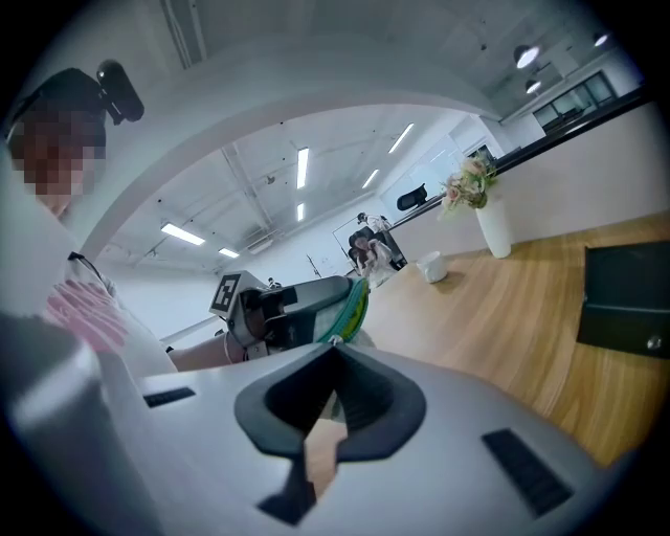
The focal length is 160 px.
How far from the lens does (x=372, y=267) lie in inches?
67.79

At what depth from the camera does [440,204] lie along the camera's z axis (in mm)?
561

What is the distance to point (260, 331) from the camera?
6.41 inches

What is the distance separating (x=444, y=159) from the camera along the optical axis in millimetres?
3439

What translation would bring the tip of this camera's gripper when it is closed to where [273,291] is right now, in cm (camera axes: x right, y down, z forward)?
(-6.2, -2.2, 6.6)

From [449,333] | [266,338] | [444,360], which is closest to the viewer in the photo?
[266,338]

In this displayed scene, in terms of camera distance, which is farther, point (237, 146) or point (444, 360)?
point (237, 146)

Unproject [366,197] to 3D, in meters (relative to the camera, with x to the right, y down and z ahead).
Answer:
(1.203, -2.474, 5.501)

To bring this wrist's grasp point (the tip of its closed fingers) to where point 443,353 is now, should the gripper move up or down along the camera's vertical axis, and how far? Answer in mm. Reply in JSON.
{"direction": "down", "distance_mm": 126}

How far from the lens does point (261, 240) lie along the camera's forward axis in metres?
4.985

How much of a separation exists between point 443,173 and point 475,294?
5.160 metres

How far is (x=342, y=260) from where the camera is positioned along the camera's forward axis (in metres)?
5.355

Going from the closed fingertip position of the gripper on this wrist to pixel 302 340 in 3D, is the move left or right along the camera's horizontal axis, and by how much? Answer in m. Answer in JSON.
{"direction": "left", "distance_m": 0.031}

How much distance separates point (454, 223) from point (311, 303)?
674 mm

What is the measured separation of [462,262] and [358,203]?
18.002ft

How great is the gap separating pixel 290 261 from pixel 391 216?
3838 mm

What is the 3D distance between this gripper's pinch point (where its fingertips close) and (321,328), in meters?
0.064

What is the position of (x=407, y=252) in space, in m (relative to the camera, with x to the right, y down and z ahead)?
(0.449, -0.070, 0.910)

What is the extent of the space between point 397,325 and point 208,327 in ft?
16.146

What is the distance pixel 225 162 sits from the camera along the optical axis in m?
2.105

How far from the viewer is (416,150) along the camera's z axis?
3.939 meters

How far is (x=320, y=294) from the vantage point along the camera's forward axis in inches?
6.55

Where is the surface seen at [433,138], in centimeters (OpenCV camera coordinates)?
(279.2, -352.4, 327.9)

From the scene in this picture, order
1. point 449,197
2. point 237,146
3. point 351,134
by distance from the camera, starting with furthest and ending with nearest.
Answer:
point 351,134 → point 237,146 → point 449,197

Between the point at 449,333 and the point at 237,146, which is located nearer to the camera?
the point at 449,333

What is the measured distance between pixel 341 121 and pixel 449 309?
3.791 m
